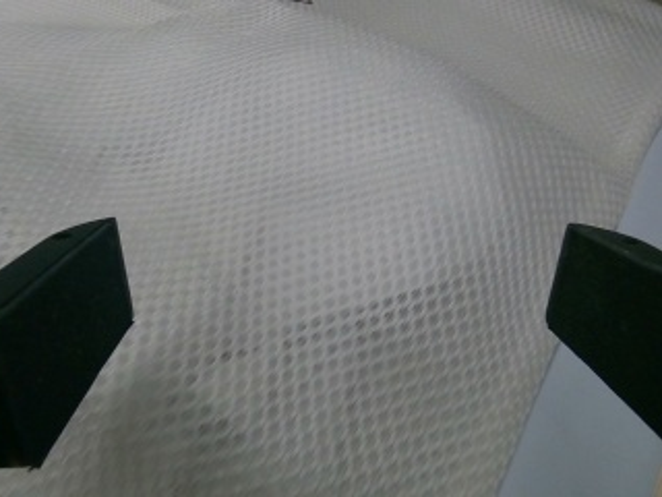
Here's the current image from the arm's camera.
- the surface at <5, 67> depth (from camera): 0.17 m
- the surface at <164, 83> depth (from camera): 0.18 m
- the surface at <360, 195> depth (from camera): 0.15 m
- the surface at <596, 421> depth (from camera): 0.14 m
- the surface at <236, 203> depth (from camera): 0.15 m
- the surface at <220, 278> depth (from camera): 0.14 m
